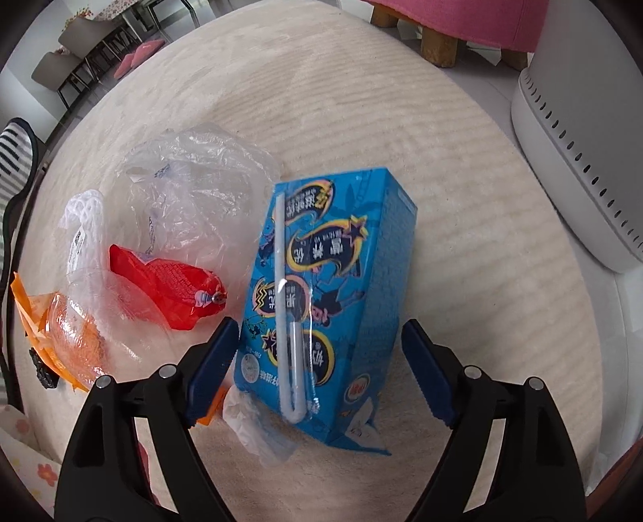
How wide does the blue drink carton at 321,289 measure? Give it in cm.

Maybe 8.0 cm.

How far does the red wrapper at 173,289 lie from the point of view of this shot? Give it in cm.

I'd estimate 14.0 cm.

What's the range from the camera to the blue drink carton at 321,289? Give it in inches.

About 4.1 in.

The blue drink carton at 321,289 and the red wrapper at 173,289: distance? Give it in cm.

Approximately 10.4 cm.

